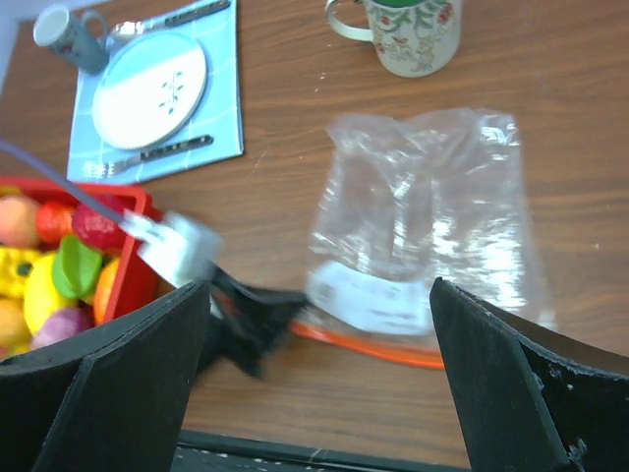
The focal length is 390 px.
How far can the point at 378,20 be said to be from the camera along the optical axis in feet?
1.329

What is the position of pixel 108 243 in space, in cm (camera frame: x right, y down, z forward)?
(-25.3, 0.2, 45.4)

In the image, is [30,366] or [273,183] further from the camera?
[273,183]

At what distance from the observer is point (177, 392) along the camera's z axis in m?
0.116

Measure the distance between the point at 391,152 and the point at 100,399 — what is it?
0.425 metres

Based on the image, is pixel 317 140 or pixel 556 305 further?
pixel 317 140

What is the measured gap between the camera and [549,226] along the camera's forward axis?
0.387 meters

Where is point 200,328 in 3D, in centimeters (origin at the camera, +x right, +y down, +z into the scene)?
(-4.3, 3.1, 13.6)

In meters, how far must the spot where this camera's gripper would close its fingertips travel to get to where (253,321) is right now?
0.223

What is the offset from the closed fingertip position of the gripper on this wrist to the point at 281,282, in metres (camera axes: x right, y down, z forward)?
(-0.047, 0.030, 0.309)

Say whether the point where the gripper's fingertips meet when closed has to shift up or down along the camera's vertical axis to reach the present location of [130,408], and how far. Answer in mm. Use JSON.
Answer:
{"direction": "down", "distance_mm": 20}

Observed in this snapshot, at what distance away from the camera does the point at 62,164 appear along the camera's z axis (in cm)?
62.8

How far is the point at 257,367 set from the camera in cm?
34.7

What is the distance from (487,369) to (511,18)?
502 mm

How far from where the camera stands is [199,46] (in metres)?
0.586

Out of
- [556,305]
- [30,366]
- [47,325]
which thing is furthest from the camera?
[47,325]

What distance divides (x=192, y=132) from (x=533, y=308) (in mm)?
485

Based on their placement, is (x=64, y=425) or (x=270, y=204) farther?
(x=270, y=204)

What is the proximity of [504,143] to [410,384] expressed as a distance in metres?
0.278

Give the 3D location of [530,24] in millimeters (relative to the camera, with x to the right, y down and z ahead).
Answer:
(243, -255, 447)

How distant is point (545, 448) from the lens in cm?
7.1

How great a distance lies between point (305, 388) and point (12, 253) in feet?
1.457

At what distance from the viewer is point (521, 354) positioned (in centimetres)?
8.3

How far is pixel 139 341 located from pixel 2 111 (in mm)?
878

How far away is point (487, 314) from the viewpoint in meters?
0.109

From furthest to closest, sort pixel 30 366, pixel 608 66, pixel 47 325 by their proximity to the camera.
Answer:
pixel 47 325, pixel 608 66, pixel 30 366

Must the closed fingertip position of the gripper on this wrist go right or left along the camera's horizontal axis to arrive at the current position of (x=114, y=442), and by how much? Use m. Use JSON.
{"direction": "left", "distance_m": 0.043}
